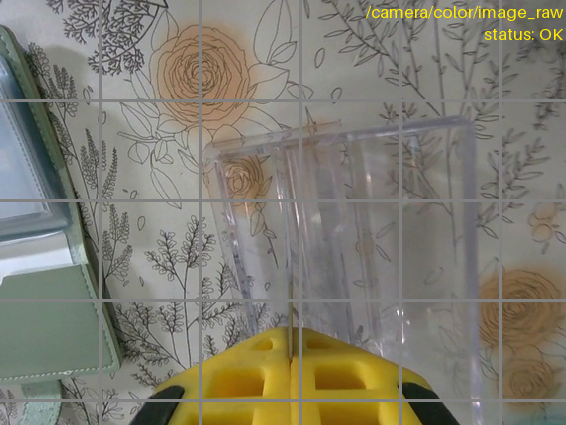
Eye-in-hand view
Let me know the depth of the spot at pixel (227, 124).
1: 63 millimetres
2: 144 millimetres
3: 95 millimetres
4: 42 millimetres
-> 2
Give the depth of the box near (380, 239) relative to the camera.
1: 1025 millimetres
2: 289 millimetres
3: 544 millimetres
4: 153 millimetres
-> 4
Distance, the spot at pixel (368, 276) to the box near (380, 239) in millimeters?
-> 19 millimetres
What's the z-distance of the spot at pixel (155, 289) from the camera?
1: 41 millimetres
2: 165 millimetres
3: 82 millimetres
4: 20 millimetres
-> 2
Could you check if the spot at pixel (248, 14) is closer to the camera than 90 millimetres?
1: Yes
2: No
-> 2
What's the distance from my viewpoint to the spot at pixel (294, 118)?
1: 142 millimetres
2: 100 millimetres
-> 1
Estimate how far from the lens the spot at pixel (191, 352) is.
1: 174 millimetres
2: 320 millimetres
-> 1
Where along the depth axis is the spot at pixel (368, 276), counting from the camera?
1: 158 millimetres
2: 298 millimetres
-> 1
